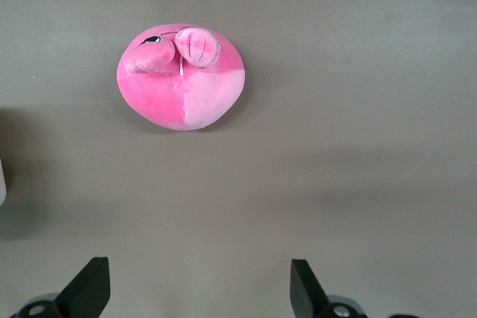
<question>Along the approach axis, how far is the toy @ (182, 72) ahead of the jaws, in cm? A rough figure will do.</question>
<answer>I'd say 24 cm.</answer>
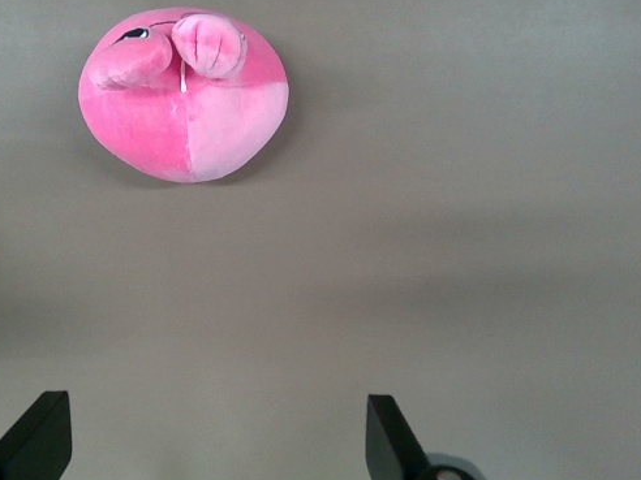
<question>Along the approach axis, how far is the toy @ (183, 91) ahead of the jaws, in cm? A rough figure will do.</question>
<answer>I'd say 24 cm.</answer>
